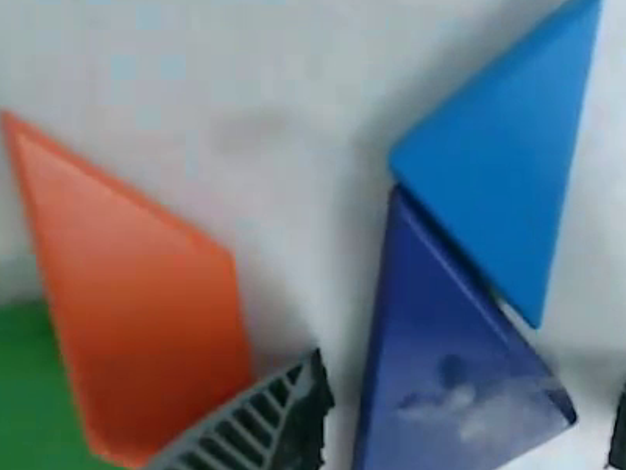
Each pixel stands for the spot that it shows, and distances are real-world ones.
Going straight from point 529,172 to point 161,149 covers 0.048 m.
The camera is separated from point 300,252 by 0.101 m.
The distance separating point 300,252 and point 77,378 is roughly 0.034 m.
Measured in 3D, the distance from point 211,283 to point 345,222 is 0.020 m.
The estimated depth of point 77,378 from the camera is 0.094 m.
In camera coordinates, point 529,172 has a depth of 0.086 m.
